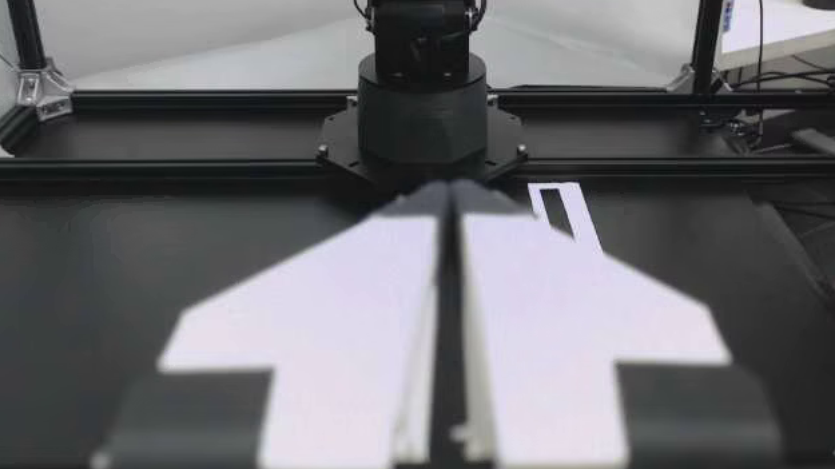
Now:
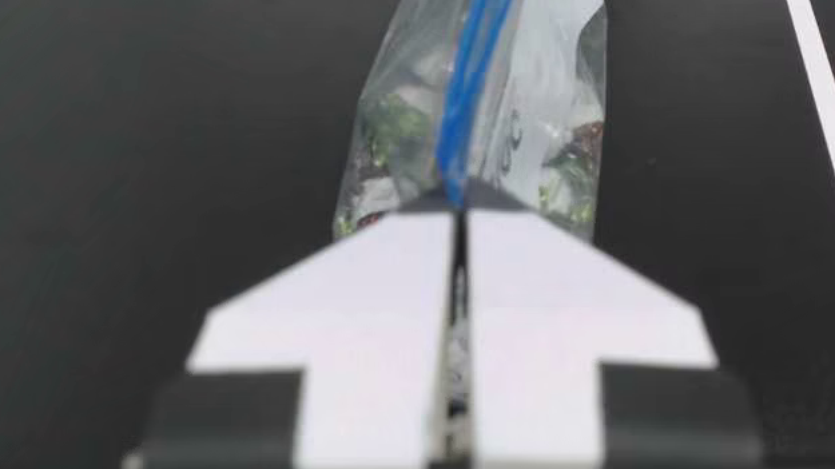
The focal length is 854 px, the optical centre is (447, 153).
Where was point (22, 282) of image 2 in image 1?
out of view
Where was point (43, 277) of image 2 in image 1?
out of view
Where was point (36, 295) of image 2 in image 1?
out of view
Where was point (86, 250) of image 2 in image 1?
out of view
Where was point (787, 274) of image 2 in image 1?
out of view
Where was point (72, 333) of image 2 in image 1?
out of view
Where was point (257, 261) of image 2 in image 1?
out of view
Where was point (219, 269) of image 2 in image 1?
out of view
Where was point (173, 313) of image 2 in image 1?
out of view
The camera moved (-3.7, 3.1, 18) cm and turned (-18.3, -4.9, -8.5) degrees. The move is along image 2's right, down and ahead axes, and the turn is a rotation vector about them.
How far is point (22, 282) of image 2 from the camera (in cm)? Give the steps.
Same point in image 1: out of view, so can't triangulate
Depth ≈ 28.3 cm
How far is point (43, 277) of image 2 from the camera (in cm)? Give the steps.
Same point in image 1: out of view, so can't triangulate
Depth ≈ 28.5 cm
